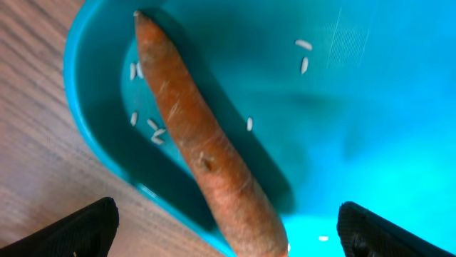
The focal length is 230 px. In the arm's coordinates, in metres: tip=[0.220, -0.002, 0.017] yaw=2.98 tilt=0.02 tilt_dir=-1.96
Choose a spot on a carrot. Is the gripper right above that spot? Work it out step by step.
Carrot: at (246, 217)
Going straight down, the gripper lands at: (226, 202)
Error right in the picture ≈ 0.009 m
Error up in the picture ≈ -0.008 m
Picture right, in the arm's axes = (cos(yaw), sin(yaw)) = (cos(2.98), sin(2.98)) = (-0.987, 0.161)
Picture up, in the arm's axes = (-sin(yaw), cos(yaw)) = (-0.161, -0.987)
Move = error right * picture right + error up * picture up = 0.009 * (-0.987, 0.161) + (-0.008) * (-0.161, -0.987) = (-0.008, 0.009) m
Target = tip + move = (0.220, -0.002) + (-0.008, 0.009) = (0.212, 0.007) m
Distance to move = sqrt((-0.008)^2 + 0.009^2) = 0.012 m
Lined up (within 0.02 m)? 0.012 < 0.02, so yes
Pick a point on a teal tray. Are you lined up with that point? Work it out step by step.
Teal tray: at (350, 141)
Going straight down, the gripper lands at: (226, 202)
Error right in the picture ≈ 0.061 m
Error up in the picture ≈ 0.019 m
Picture right, in the arm's axes = (cos(yaw), sin(yaw)) = (cos(2.98), sin(2.98)) = (-0.987, 0.161)
Picture up, in the arm's axes = (-sin(yaw), cos(yaw)) = (-0.161, -0.987)
Move = error right * picture right + error up * picture up = 0.061 * (-0.987, 0.161) + 0.019 * (-0.161, -0.987) = (-0.063, -0.009) m
Target = tip + move = (0.220, -0.002) + (-0.063, -0.009) = (0.157, -0.011) m
Distance to move = sqrt((-0.063)^2 + (-0.009)^2) = 0.064 m
Lined up (within 0.02 m)? 0.064 >= 0.02, so no
